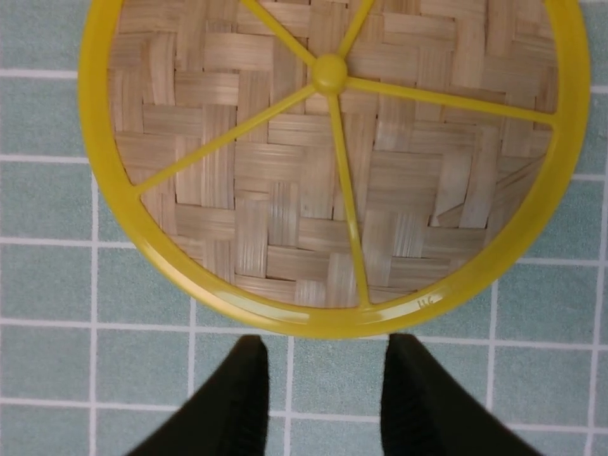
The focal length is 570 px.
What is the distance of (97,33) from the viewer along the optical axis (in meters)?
0.245

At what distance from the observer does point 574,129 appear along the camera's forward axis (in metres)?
0.240

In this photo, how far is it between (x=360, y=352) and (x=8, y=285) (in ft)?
0.547

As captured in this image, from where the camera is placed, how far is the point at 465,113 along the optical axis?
0.233 m

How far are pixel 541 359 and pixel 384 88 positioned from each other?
0.143m

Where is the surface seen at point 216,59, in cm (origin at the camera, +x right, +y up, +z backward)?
(-3.5, 6.8, -23.3)

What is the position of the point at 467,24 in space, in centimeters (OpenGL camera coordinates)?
(6.6, 8.2, -23.2)

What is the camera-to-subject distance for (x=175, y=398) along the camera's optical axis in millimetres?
270

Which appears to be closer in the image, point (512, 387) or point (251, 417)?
point (251, 417)

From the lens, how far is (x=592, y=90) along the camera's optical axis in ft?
0.834

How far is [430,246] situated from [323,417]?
0.315 feet

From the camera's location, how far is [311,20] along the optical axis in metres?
0.228

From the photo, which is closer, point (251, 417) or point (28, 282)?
point (251, 417)

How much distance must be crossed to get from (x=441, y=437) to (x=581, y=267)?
21.0 centimetres

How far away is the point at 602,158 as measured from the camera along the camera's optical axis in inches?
10.05

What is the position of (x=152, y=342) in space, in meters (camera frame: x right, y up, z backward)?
(-0.071, -0.054, -0.269)

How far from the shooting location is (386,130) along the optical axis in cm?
23.1

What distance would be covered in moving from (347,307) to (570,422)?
119 millimetres

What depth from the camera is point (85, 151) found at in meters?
0.265

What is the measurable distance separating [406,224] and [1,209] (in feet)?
0.609

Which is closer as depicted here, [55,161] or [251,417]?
[251,417]
